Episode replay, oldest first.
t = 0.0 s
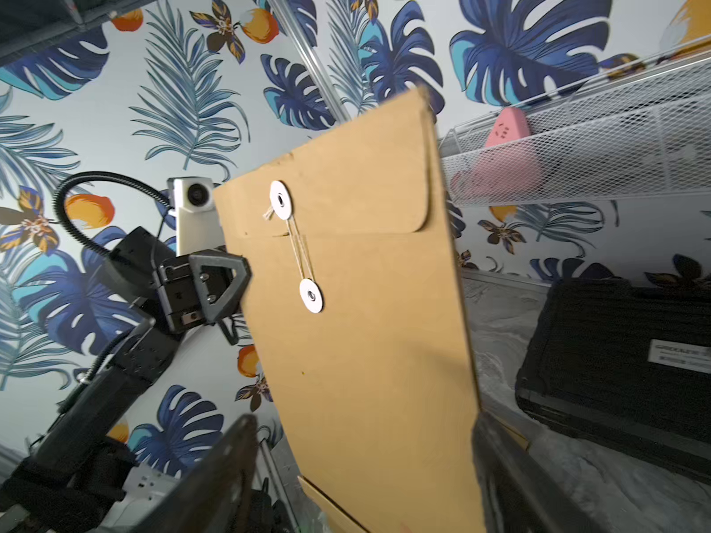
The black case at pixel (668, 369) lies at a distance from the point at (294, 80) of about 952 millimeters.
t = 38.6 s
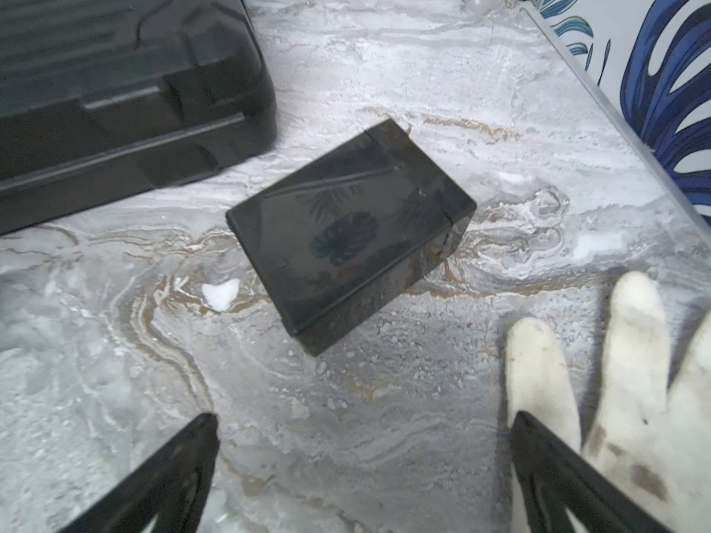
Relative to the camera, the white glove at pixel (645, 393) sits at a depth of 138 millimeters.
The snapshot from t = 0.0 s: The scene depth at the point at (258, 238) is 245 millimeters.
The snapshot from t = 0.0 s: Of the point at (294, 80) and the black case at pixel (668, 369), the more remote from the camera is the point at (294, 80).
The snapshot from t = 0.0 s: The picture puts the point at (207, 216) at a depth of 334 millimeters.
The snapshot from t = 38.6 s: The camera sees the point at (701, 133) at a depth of 213 millimeters.
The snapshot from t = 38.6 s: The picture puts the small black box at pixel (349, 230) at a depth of 141 millimeters.
